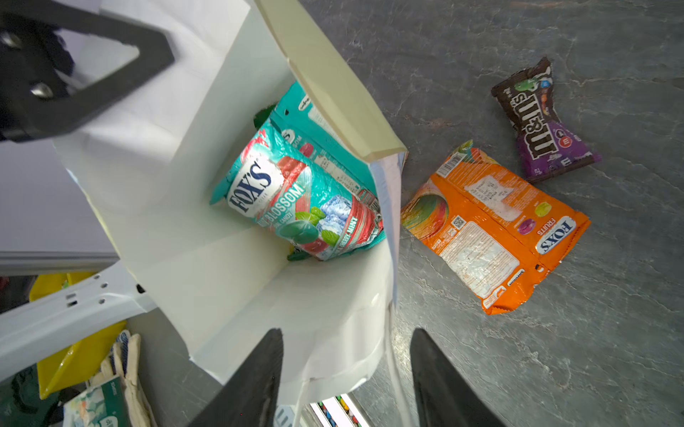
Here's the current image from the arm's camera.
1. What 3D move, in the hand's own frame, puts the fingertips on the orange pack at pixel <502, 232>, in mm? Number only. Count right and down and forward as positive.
+164, +46, +153
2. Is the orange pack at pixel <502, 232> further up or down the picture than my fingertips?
Up.
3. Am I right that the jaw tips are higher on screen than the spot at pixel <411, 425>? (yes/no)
Yes.
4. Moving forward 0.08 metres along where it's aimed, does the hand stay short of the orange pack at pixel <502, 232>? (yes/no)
Yes.
